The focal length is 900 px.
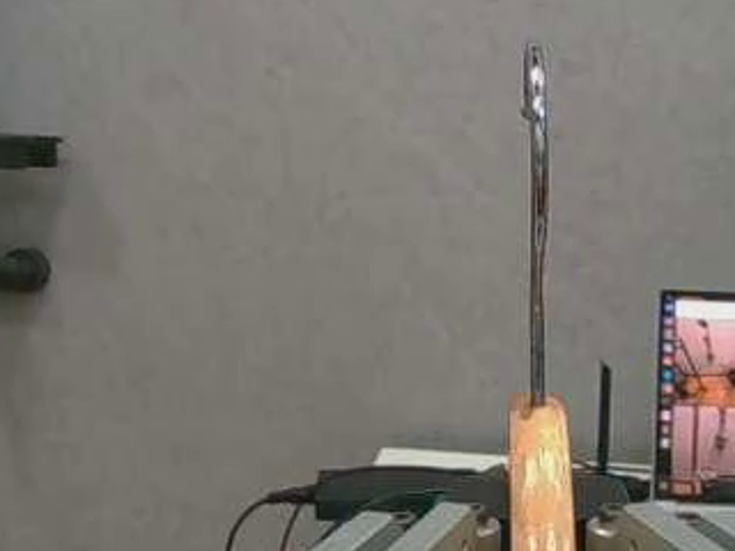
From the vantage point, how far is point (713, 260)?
1120 mm

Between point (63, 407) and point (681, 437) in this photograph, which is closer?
point (681, 437)

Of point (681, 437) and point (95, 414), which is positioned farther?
point (95, 414)

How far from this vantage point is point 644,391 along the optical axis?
116.3 cm

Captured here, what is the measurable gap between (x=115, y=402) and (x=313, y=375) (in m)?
0.287

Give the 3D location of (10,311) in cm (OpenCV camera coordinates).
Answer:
(-48.9, 5.0, 132.2)

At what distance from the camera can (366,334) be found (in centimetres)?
122.7

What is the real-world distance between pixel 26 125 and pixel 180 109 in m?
0.214

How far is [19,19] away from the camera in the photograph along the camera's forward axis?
124.8 centimetres

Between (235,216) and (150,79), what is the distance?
8.21 inches

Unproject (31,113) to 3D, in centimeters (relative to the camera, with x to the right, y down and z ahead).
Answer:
(-44.1, -21.5, 126.7)

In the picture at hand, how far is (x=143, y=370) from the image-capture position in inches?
51.15

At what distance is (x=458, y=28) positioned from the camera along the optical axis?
1136mm

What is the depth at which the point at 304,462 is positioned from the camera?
1.276 meters

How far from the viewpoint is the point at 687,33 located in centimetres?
108.0

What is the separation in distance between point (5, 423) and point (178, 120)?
1.666 feet

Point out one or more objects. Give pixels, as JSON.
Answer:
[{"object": "stiff wooden hanger", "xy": [543, 492]}]
